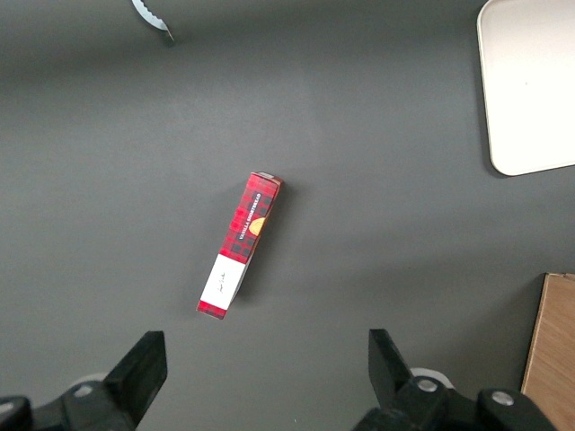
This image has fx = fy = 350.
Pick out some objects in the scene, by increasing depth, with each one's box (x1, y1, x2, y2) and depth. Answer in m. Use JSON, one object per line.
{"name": "red plaid box", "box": [197, 172, 283, 320], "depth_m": 0.483}
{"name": "white serrated knife", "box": [132, 0, 174, 41], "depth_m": 0.517}
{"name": "white tray", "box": [477, 0, 575, 175], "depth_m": 0.523}

